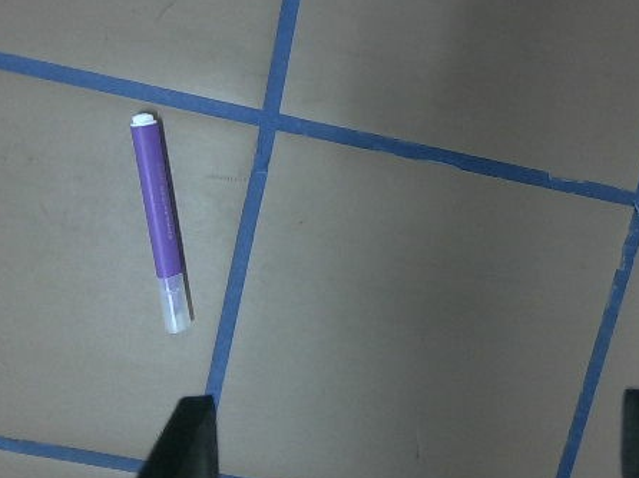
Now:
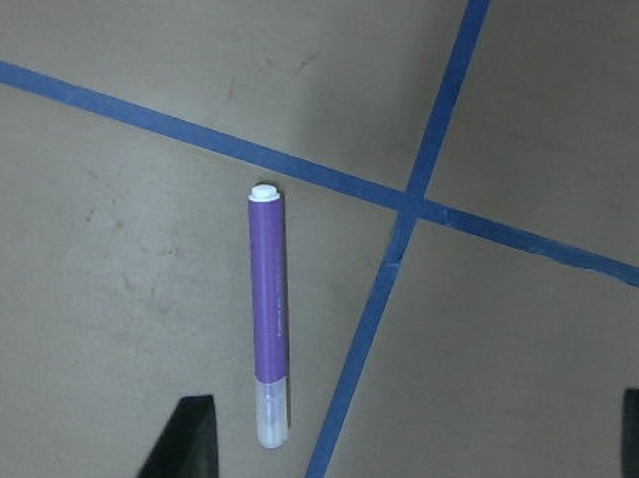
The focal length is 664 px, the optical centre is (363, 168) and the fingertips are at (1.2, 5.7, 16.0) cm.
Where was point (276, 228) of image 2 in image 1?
[155, 148]
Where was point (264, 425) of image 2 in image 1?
[169, 315]
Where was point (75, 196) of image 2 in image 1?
out of view
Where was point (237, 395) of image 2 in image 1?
[144, 292]
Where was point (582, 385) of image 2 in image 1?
[438, 260]
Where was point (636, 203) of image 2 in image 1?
[460, 101]
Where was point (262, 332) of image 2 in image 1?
[156, 237]
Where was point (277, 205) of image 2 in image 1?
[154, 129]
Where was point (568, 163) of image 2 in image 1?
[396, 73]
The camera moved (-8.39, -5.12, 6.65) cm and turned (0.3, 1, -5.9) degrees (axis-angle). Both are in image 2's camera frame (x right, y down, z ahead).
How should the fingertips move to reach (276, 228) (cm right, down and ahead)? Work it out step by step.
Match in image 1: (155, 148)
Lens distortion: small
With the camera's turn undone = (155, 148) rotated by (-0.3, -1, 5.9) degrees = (145, 129)
Disparity in x = 145 − 276 = -131 px
Pixels from centre = 145 − 363 = -218 px
Depth = (focal length × move right − pixels from centre × move ahead) ÷ disparity = (664 × (-8.39) − (-218) × 6.65) ÷ (-131) = (-5570.96 − (-1449.7)) ÷ (-131) = -4121.26 ÷ (-131) = 31.5 cm
Right of the camera = (x − centre x) × depth ÷ focal length = (276 − 363) × 31.5 ÷ 664 = -4.1 cm
Down from the camera = (y − centre y) × depth ÷ focal length = (228 − 168) × 31.5 ÷ 664 = 2.8 cm
From the fingertips = (right, down, depth) − fingertips = (-4.1, 2.8, 31.5) − (1.2, 5.7, 16.0) = (-5.3, -2.9, 15.5) cm
Would the fingertips close on that exact spot? no
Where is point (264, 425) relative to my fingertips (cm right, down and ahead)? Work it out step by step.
Match in image 1: (169, 315)
Lens distortion: small
With the camera's turn undone = (169, 315) rotated by (-0.3, -1, 5.9) degrees = (142, 298)
Disparity in y = 298 − 425 = -127 px
Pixels from centre = 298 − 168 = 130 px
Depth = (focal length × move down − pixels from centre × move ahead) ÷ disparity = (664 × (-5.12) − 130 × 6.65) ÷ (-127) = (-3399.68 − 864.5) ÷ (-127) = -4264.18 ÷ (-127) = 33.6 cm
Right of the camera = (x − centre x) × depth ÷ focal length = (264 − 363) × 33.6 ÷ 664 = -5.0 cm
Down from the camera = (y − centre y) × depth ÷ focal length = (425 − 168) × 33.6 ÷ 664 = 13.0 cm
From the fingertips = (right, down, depth) − fingertips = (-5.0, 13.0, 33.6) − (1.2, 5.7, 16.0) = (-6.2, 7.3, 17.6) cm
Would the fingertips close on that exact spot? no
